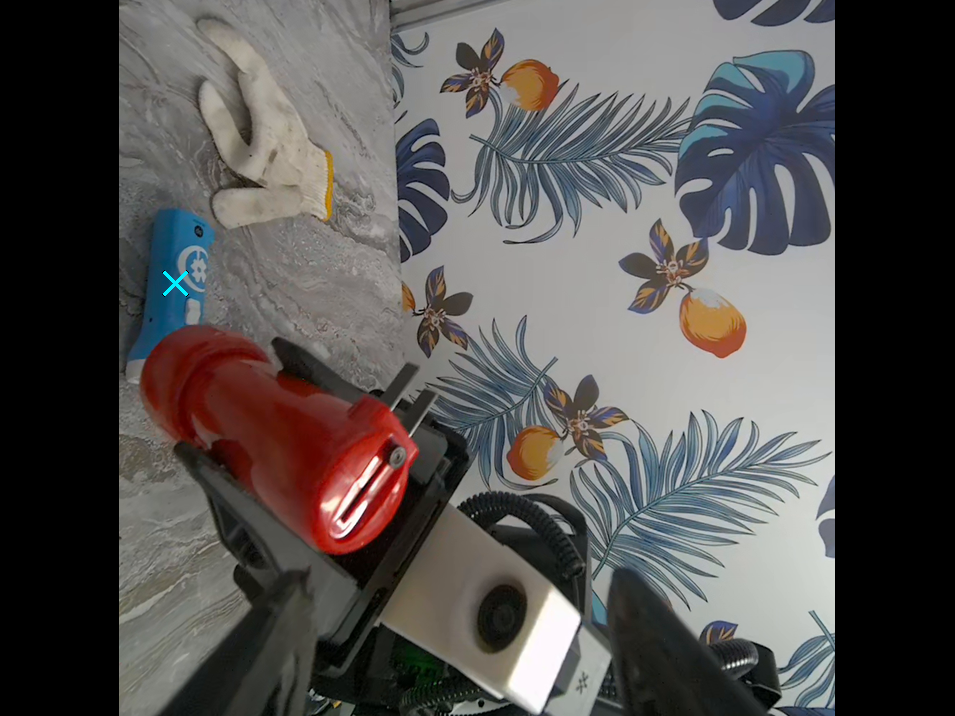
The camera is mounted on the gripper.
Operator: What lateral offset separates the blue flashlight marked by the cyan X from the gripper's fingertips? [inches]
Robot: Lining my fingers up with the blue flashlight marked by the cyan X takes a sideways move of 7.7 inches left.
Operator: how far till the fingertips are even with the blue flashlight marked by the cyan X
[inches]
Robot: The approach-axis offset between the TCP and the blue flashlight marked by the cyan X is 9.6 inches.
